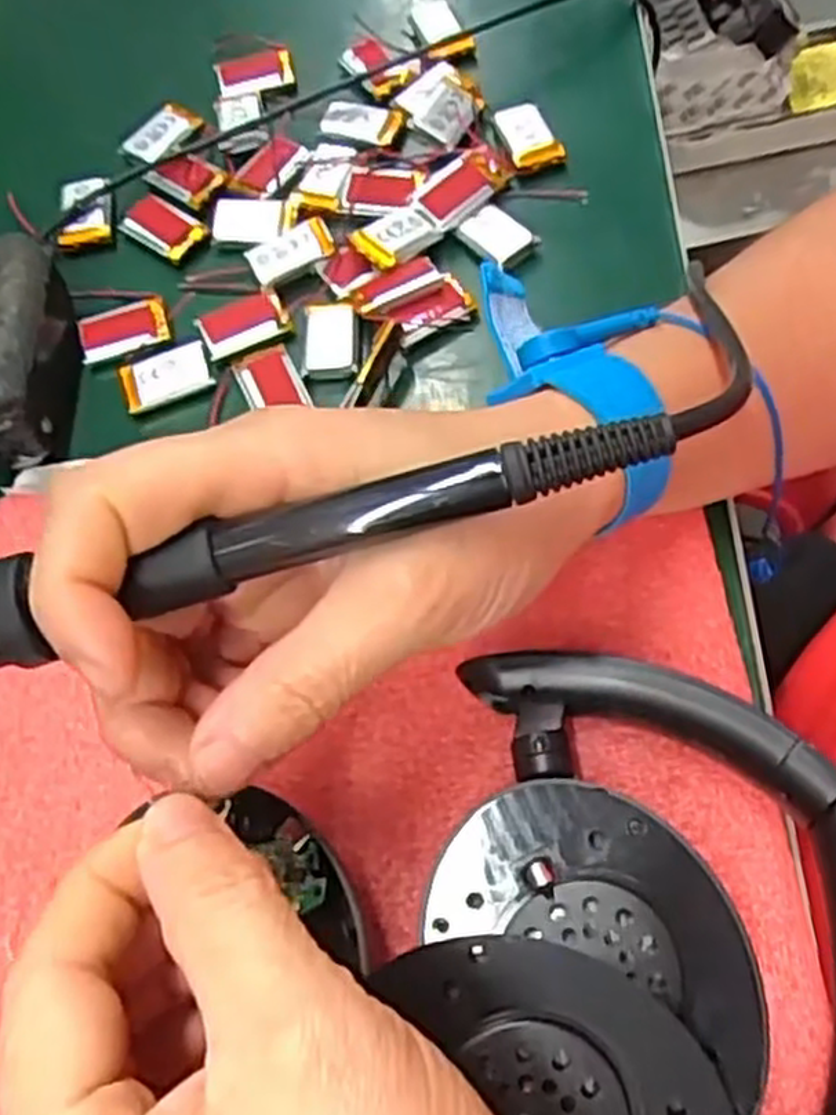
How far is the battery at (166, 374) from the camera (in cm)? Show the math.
Edge pixels: (123, 394), (209, 362)
True size ≈ 3.2 cm
Size in the image = √((209 − 123)² + (394 − 362)²) = 92 px
Focal length ≈ 980 px
Depth = focal length × true size ÷ size in the image = 980 × 3.2 ÷ 92 = 34.1 cm
